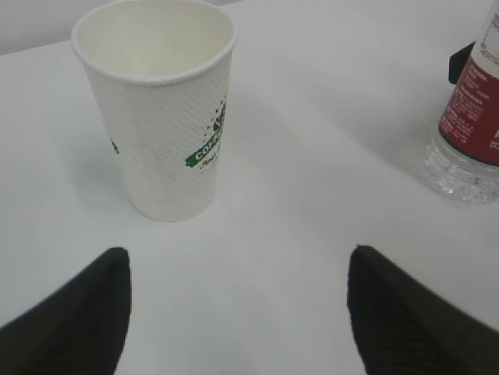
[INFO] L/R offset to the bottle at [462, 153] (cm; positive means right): +14.3
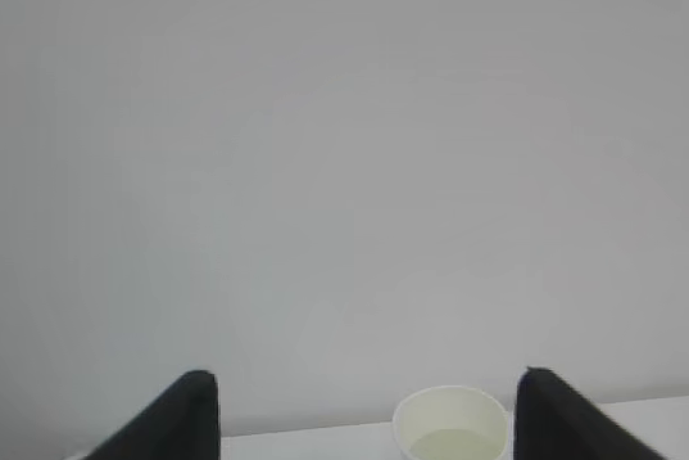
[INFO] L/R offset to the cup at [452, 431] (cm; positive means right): +7.0
